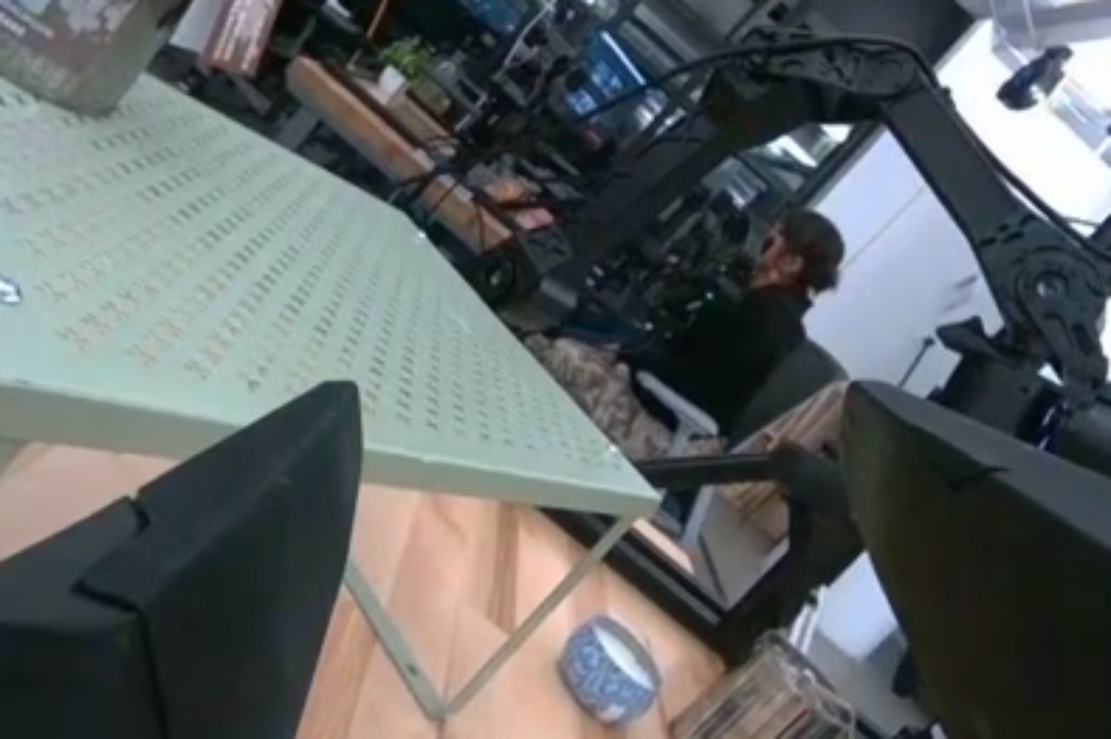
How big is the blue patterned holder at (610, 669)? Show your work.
True size: about 6.6 cm
Opposite edges: (571, 635), (645, 709)
Size in the image = sqrt((645 - 571)^2 + (709 - 635)^2) = 105 px
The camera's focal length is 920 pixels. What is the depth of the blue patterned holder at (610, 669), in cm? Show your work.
Depth = focal length * true size / size in the image = 920 * 6.6 / 105 = 57.8 cm
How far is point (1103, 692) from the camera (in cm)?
6.6
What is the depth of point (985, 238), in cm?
55.3
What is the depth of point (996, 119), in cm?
404.3
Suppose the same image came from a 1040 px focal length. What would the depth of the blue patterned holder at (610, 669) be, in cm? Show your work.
Depth = focal length * true size / size in the image = 1040 * 6.6 / 105 = 65.4 cm
